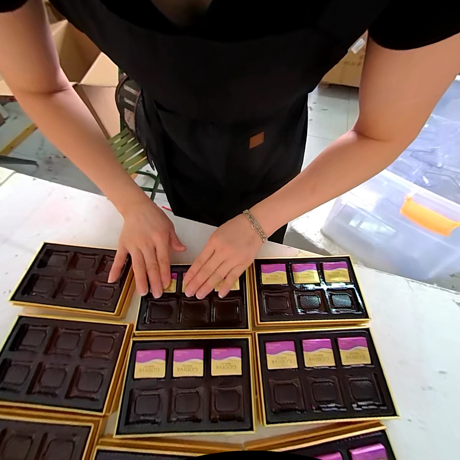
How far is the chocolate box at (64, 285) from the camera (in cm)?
33.5
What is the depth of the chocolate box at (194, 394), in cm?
27.0
